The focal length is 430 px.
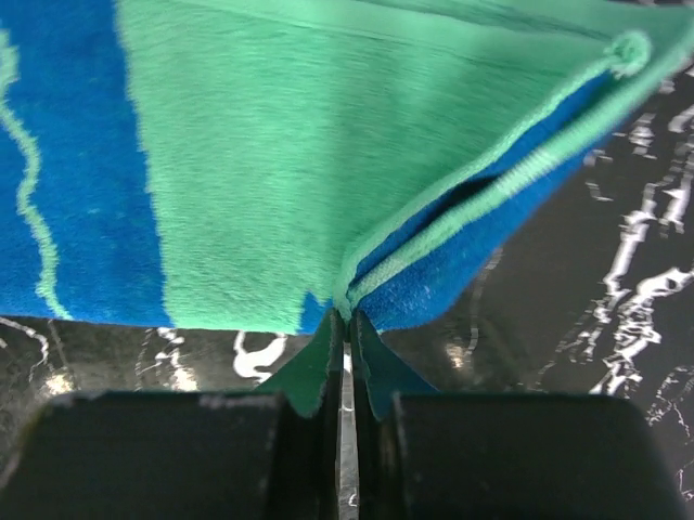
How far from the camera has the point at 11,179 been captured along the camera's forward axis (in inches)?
4.94

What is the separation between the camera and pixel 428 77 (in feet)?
0.420

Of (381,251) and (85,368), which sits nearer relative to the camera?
(381,251)

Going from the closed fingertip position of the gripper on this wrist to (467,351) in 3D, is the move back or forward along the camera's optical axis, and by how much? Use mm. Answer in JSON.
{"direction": "forward", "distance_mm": 45}

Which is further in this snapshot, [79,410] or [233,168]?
[233,168]

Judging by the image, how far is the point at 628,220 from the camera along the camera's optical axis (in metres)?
0.171

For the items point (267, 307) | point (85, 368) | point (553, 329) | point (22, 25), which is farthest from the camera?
point (553, 329)

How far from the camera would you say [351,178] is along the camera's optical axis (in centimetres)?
13.8

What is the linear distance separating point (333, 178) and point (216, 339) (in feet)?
0.280

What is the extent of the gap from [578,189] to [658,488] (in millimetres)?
153

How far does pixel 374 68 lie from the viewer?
4.94 inches

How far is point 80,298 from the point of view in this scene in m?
0.140

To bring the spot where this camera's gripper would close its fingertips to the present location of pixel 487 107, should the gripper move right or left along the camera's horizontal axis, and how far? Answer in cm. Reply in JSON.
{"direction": "right", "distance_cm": 4.4}

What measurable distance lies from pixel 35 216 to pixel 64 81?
1.66 inches

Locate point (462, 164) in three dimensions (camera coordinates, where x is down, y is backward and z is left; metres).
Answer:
(-0.032, -0.137, -0.036)

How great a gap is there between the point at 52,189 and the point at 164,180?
1.30 inches

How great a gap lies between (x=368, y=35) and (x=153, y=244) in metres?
0.093

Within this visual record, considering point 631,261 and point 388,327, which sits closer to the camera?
point 388,327

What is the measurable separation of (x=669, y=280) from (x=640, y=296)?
1.4cm

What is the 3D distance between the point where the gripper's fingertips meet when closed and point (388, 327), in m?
0.016

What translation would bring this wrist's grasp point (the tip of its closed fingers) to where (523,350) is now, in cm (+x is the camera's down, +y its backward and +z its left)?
(2.1, -4.9, -8.2)

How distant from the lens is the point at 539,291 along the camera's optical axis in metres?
0.183

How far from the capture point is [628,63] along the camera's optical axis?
0.401 ft

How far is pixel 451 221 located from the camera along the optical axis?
137mm

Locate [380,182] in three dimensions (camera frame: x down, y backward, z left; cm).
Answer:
(-2.7, -13.9, -0.9)

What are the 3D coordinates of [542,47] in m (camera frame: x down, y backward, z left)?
(-0.065, -0.125, -0.057)

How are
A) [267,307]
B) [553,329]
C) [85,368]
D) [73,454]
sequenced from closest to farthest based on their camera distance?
[73,454] < [267,307] < [85,368] < [553,329]
